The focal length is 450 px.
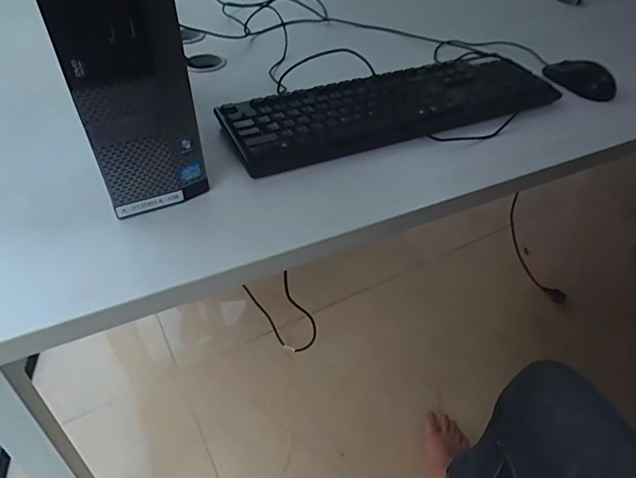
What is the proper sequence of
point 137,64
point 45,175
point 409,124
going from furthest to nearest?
1. point 409,124
2. point 45,175
3. point 137,64

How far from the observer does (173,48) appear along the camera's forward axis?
0.368m

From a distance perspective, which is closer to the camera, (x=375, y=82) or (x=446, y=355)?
(x=375, y=82)

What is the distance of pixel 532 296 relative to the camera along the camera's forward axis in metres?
1.274

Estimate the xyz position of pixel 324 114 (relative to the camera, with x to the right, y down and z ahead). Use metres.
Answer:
(0.007, -0.149, 0.544)

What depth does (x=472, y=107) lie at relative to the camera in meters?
0.577

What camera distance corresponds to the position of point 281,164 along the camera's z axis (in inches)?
19.31

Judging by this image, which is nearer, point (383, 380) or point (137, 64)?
point (137, 64)

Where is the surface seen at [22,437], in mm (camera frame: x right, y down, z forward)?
(-386, 259, 593)

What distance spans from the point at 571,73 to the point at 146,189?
22.42 inches

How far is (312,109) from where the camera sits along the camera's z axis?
55.2 centimetres

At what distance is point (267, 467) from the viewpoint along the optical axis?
991 mm

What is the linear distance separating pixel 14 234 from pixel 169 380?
80.6cm

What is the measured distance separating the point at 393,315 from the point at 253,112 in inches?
33.23

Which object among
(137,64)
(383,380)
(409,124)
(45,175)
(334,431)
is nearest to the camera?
(137,64)

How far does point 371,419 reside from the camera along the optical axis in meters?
1.098

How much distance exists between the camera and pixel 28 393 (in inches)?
22.57

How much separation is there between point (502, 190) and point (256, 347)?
837mm

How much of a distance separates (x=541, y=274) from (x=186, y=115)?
137.9cm

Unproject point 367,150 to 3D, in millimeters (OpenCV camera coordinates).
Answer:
(57, -102, 520)

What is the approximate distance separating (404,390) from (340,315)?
0.828ft

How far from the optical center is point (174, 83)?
381 millimetres

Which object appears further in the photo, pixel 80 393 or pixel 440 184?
pixel 80 393
